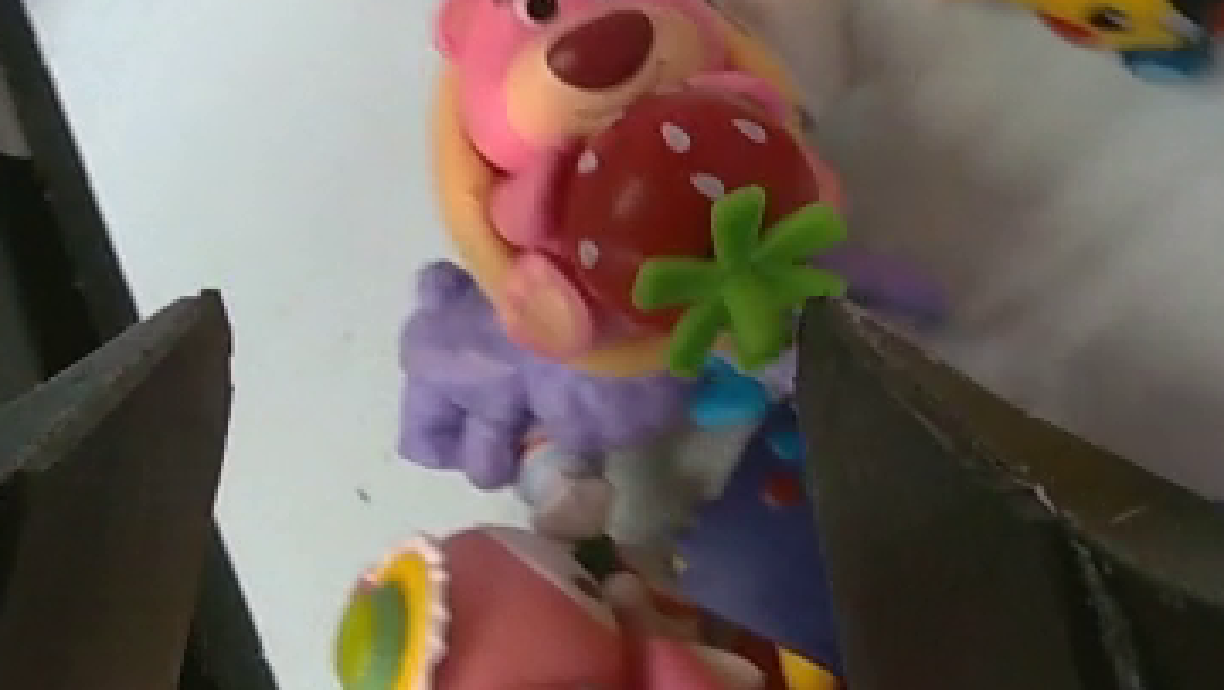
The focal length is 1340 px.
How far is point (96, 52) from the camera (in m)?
0.39
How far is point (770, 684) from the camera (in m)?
0.19
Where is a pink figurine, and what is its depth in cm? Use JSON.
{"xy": [494, 667], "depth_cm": 18.6}
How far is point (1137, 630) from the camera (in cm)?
6.6
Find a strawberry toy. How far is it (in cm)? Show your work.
Pixel: (698, 219)
Opposite edges: (617, 320), (791, 134)
Size in pixels = sqrt((791 - 617)^2 + (320 - 134)^2) = 255 px
Physical size: about 3.2 cm
Depth = focal length * physical size / size in pixels = 1340 * 3.2 / 255 = 16.8 cm
